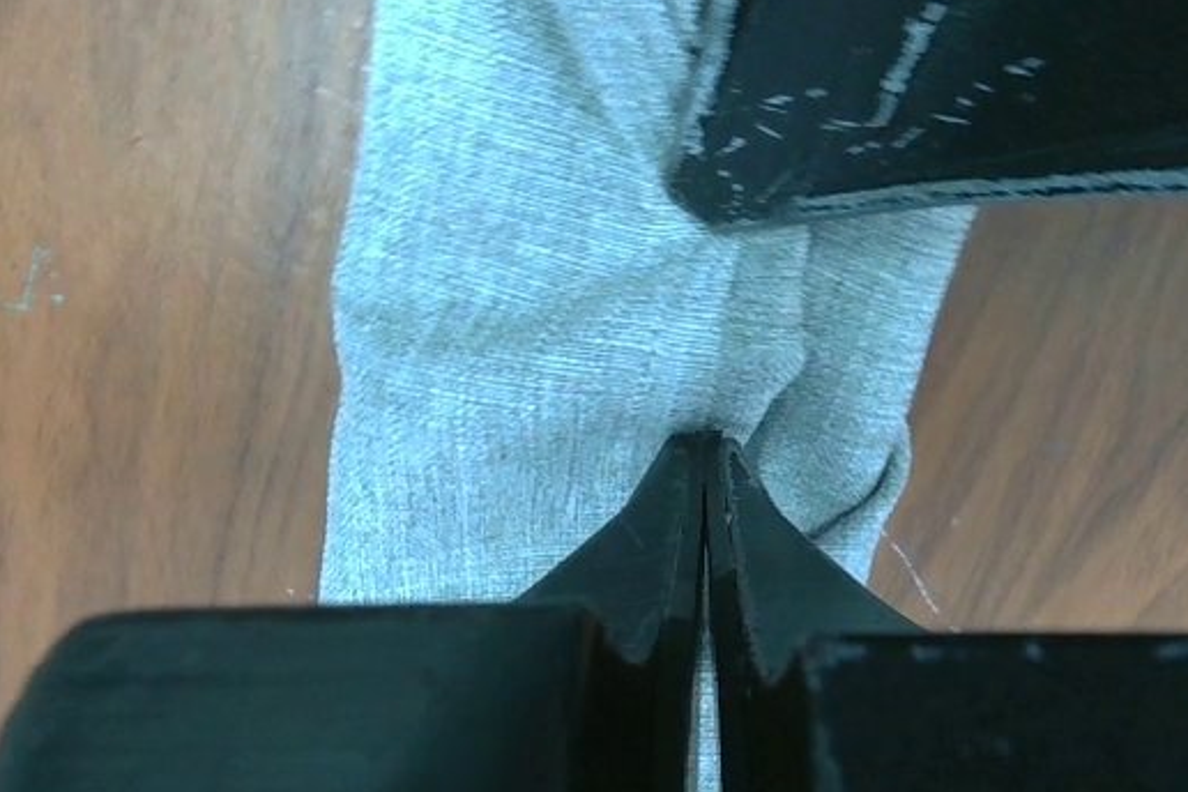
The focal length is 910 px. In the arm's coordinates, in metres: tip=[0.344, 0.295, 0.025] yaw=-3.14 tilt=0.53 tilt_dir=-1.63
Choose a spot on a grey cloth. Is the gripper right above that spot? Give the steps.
Grey cloth: pixel (544, 321)
Spot straight below the gripper: (703, 421)
Error right in the picture: about -0.024 m
Error up in the picture: about 0.025 m
Picture right, in the arm's axes = (cos(yaw), sin(yaw)) = (cos(-3.14), sin(-3.14)) = (-1.000, -0.002)
Picture up, in the arm's axes = (-sin(yaw), cos(yaw)) = (0.002, -1.000)
Move = error right * picture right + error up * picture up = -0.024 * (-1.000, -0.002) + 0.025 * (0.002, -1.000) = (0.024, -0.025) m
Target = tip + move = (0.344, 0.295) + (0.024, -0.025) = (0.368, 0.270) m
Distance to move = sqrt(0.024^2 + (-0.025)^2) = 0.035 m
Lined up (within 0.02 m)? 0.035 >= 0.02, so no
